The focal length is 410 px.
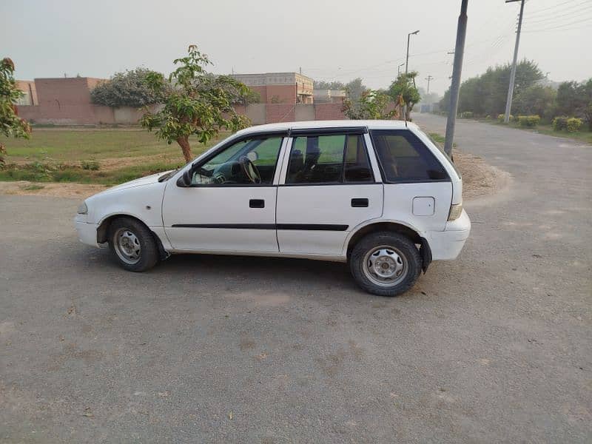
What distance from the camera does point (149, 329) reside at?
3.69m

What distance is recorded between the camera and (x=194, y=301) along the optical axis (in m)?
4.21

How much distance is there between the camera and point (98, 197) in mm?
4902

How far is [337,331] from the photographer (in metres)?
3.61

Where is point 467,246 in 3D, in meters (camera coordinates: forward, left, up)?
(5.74, -2.41, -0.35)

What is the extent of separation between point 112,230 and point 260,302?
6.97 ft

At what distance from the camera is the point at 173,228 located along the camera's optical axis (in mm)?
4641

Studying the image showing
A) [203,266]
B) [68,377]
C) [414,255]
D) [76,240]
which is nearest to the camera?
[68,377]

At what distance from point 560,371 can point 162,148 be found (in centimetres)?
1992

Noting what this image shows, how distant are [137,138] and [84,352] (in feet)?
85.6

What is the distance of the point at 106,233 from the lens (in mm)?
5000

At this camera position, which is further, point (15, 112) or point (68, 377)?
point (15, 112)

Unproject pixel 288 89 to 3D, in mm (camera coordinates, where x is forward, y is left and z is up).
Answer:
(49312, 938, 15946)

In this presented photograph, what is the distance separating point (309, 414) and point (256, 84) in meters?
63.0

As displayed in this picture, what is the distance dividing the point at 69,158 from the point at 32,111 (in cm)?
3925

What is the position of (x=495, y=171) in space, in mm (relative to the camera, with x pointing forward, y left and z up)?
(12266, -5988, 1522)

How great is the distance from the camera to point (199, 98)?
380 inches

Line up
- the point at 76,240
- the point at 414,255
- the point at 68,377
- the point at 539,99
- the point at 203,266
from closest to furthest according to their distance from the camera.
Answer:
the point at 68,377, the point at 414,255, the point at 203,266, the point at 76,240, the point at 539,99

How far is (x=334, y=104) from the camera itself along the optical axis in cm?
3728

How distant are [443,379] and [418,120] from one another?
54.1 meters

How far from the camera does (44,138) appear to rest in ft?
89.9

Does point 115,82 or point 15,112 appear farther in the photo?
point 115,82

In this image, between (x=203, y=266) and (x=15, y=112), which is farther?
(x=15, y=112)
